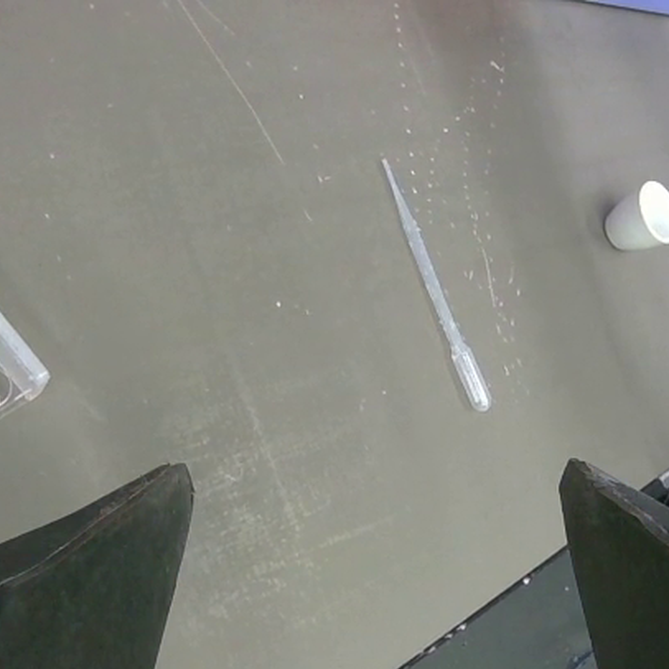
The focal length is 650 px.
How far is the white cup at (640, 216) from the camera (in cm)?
45.3
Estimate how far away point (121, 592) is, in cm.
10.9
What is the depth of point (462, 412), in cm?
37.2
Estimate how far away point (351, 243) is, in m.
0.352
